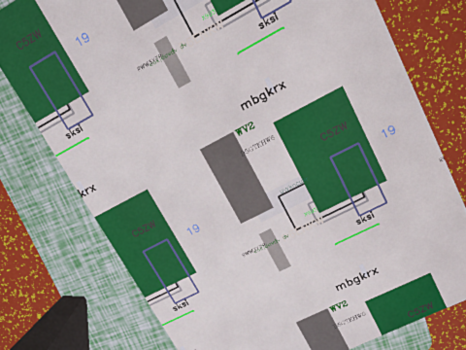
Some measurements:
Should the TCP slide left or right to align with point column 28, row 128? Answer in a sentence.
To reach point column 28, row 128, the hand has to go left.

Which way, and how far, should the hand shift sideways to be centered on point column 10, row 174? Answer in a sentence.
Lining my fingers up with point column 10, row 174 takes a sideways move of 0.147 meters left.

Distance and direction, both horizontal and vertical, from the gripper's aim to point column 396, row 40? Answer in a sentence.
Depth aside, aligning with point column 396, row 40 needs a move of 0.088 meters right and 0.077 meters up.

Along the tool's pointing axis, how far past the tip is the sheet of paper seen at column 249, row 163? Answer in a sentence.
Along the gripper's pointing direction, the sheet of paper lies ahead of the fingertips by 0.173 meters.

